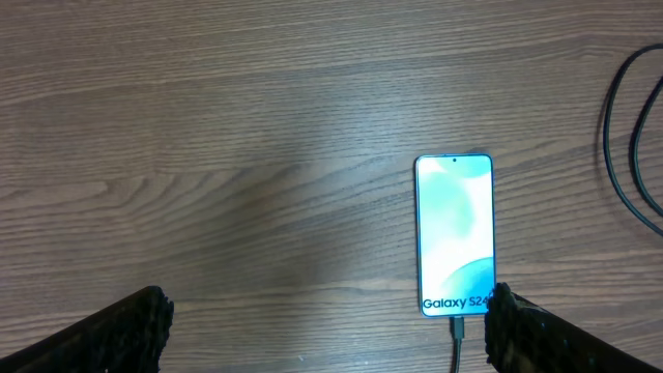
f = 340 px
distance from camera to the phone ... 0.32 metres
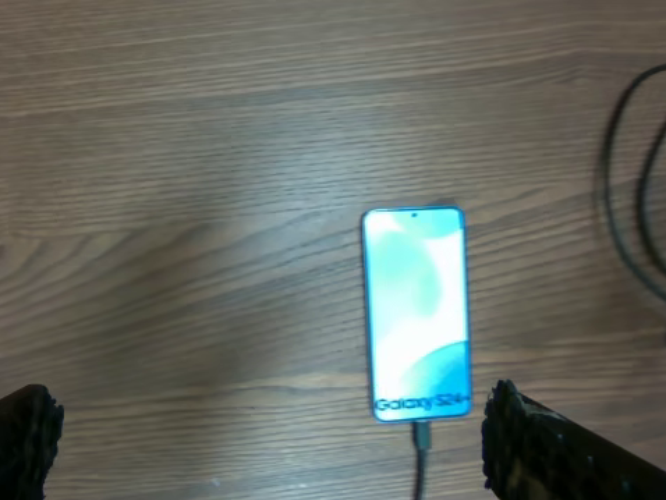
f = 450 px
distance from camera to the phone ... 0.33 metres
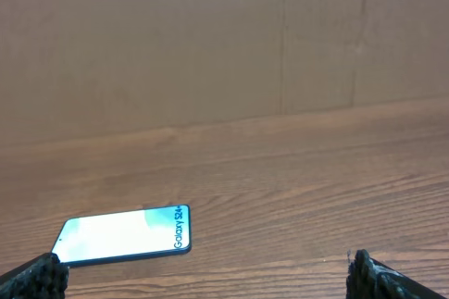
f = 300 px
distance from camera to the phone ... 0.34 metres
